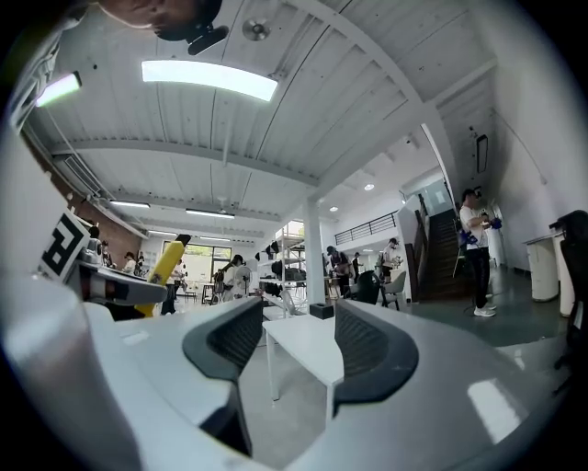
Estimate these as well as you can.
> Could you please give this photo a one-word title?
Workshop
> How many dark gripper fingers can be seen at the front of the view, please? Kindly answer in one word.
Two
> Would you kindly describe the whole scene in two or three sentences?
This is a wide, fisheye view of a bright indoor space with a white ceiling, seen from between two dark gripper fingers. Several people are standing around in the background, and a staircase rises on the right. A white table stands just ahead, and a yellow object sticks up on the left.
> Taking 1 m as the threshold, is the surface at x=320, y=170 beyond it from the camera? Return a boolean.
True
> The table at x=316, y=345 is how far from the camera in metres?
Around 0.59 m.
